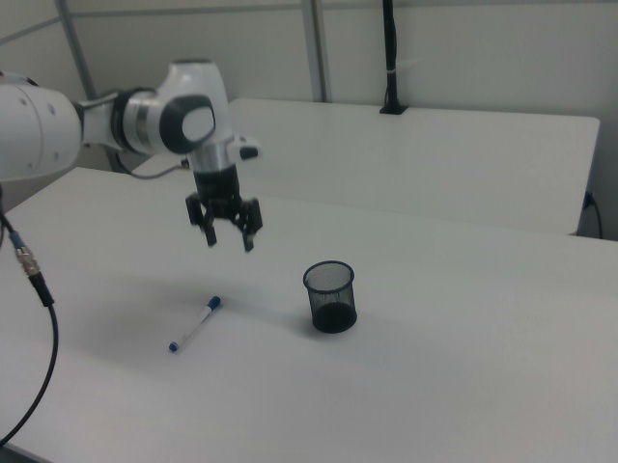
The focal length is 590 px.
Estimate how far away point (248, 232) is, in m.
1.050
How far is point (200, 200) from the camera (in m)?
1.060
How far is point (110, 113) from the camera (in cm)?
89.1
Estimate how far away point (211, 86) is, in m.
0.923
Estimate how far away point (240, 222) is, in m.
1.045
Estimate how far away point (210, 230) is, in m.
1.097
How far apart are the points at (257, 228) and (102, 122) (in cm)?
31.2
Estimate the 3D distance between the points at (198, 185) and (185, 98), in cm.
18.3
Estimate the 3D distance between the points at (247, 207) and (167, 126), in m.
0.220
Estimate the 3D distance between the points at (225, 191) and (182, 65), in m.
0.222
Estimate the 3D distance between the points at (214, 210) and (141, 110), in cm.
25.0
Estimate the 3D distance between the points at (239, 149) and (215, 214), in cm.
13.9
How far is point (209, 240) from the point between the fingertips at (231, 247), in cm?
4.4
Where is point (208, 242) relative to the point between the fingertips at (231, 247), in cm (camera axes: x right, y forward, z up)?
-4.4, 0.5, 0.9
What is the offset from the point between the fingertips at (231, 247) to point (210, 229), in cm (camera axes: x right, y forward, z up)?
-4.0, -0.1, 3.4
